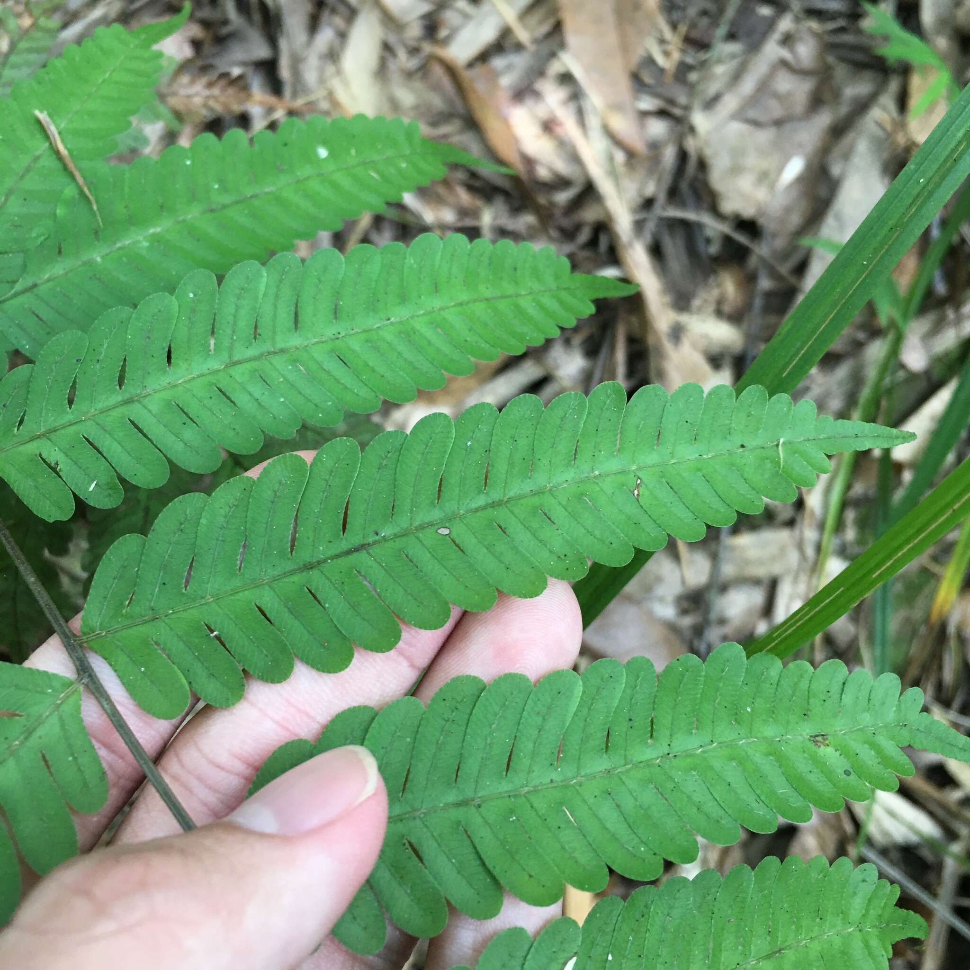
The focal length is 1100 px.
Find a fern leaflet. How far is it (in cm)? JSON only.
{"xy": [436, 527], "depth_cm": 17.7}
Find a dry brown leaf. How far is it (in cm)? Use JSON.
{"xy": [641, 271], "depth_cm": 31.3}
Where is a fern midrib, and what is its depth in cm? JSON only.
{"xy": [434, 522], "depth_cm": 17.7}
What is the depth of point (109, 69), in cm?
20.9
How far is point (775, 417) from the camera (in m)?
0.17
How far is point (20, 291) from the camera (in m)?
0.20
